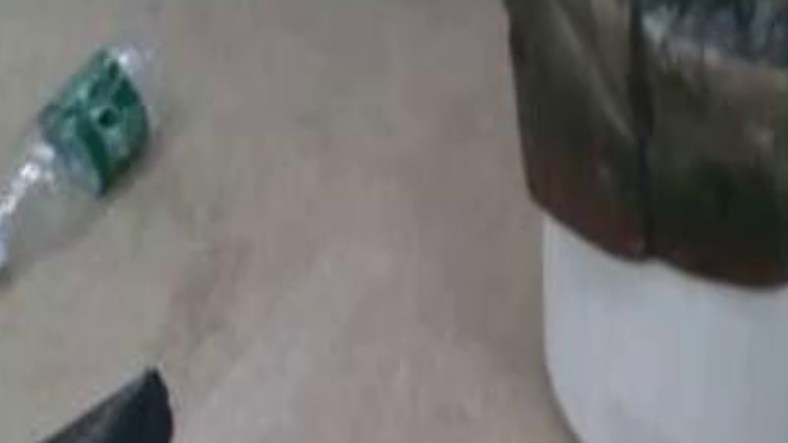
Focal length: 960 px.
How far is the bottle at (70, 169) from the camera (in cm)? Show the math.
Physical span ≈ 6.3 cm
Opposite edges: (28, 136), (103, 195)
Apparent span = √((103 − 28)² + (195 − 136)²) = 95 px
Depth = focal length × physical span / apparent span = 960 × 6.3 / 95 = 63.7 cm
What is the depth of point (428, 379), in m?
0.584
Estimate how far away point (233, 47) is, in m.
0.768
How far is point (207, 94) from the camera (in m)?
0.731
